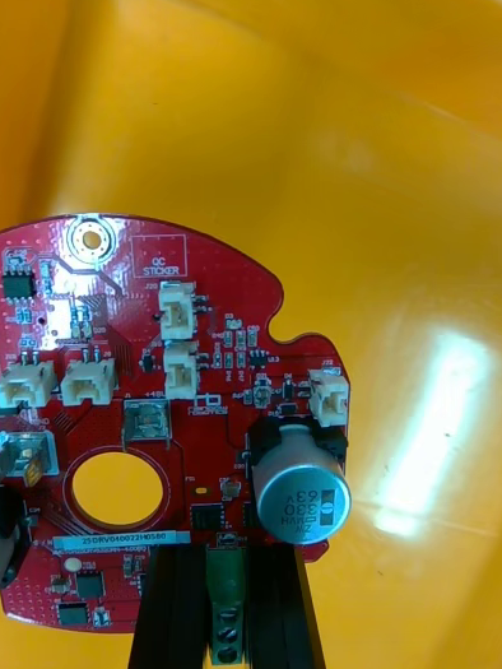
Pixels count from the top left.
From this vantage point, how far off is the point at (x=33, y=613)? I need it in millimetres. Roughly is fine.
Maybe 103 millimeters.
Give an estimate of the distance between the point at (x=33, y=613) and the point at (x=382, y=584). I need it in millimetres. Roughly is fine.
The distance is about 168 millimeters.
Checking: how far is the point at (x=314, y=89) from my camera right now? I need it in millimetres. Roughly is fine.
Roughly 159 millimeters.
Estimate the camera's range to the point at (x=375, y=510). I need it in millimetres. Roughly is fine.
Depth: 212 millimeters.
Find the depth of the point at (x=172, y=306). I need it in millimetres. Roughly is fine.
Estimated at 85 millimeters.
